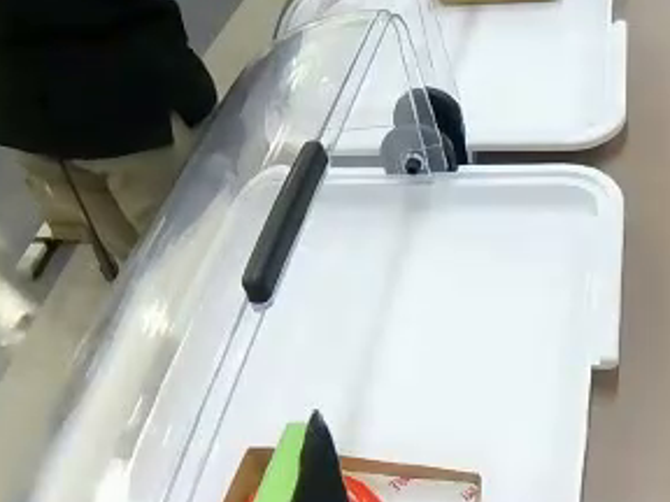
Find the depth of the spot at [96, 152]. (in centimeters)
107.1 centimeters.
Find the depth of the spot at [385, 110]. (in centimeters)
67.5 centimeters.
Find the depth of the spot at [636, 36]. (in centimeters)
74.0 centimeters.
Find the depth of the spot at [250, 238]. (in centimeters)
38.4 centimeters.
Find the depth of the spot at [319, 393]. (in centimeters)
54.1 centimeters.
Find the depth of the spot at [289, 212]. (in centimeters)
37.1 centimeters.
